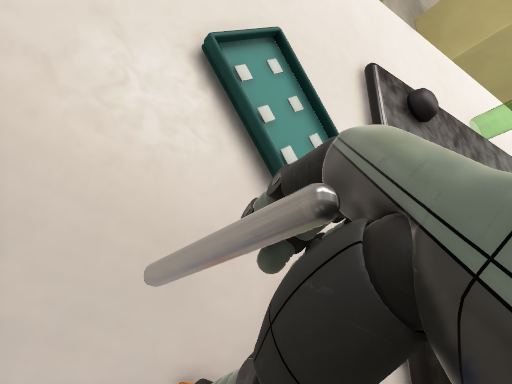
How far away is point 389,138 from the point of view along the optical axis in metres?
0.121

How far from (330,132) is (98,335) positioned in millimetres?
394

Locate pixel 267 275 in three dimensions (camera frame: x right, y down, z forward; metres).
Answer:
(0.013, 0.091, 0.420)

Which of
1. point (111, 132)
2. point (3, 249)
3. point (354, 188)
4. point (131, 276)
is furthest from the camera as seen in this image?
point (111, 132)

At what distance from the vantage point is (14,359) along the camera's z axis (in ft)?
0.863

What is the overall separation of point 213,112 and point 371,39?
49.4cm

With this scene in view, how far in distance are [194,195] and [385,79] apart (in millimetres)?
474

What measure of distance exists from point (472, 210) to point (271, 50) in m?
0.515

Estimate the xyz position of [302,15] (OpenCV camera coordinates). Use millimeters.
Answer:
(79, -299, 655)

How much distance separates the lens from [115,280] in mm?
321

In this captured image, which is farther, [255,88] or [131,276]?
[255,88]

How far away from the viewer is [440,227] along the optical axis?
7.9 centimetres

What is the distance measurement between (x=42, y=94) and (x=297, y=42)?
0.406 metres

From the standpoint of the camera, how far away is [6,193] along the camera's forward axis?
0.294 metres

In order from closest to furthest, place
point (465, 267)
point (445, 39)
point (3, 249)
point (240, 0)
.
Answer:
point (465, 267), point (3, 249), point (240, 0), point (445, 39)

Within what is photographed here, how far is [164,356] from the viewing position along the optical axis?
1.065ft

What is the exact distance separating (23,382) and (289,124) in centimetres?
39.2

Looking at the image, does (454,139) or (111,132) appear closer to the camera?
(111,132)

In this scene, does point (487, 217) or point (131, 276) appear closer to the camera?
point (487, 217)

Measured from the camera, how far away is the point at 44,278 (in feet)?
0.953

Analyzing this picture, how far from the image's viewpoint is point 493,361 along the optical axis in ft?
0.205

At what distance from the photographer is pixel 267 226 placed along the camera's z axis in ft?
0.408

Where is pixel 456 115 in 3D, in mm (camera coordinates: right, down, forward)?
(488, -186, 941)
